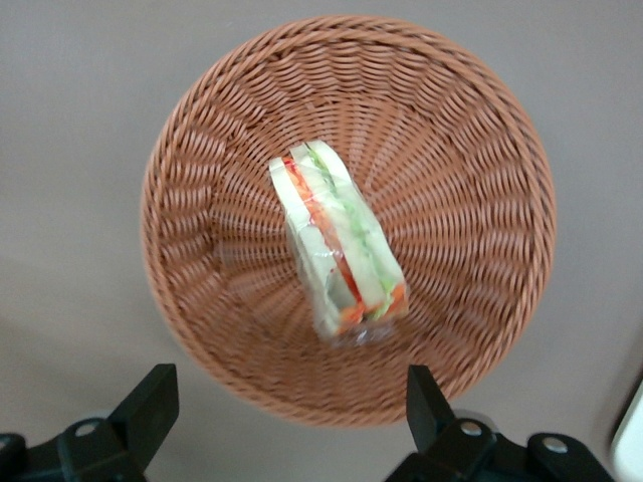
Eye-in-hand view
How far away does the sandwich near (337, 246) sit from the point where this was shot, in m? Roughly 0.223 m from the viewpoint.
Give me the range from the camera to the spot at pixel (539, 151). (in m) 0.256 m, roughly.
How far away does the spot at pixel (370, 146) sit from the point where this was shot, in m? The spot at pixel (370, 146) sits about 0.306 m away.
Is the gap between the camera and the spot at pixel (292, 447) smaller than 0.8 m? yes
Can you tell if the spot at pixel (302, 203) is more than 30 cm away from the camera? no
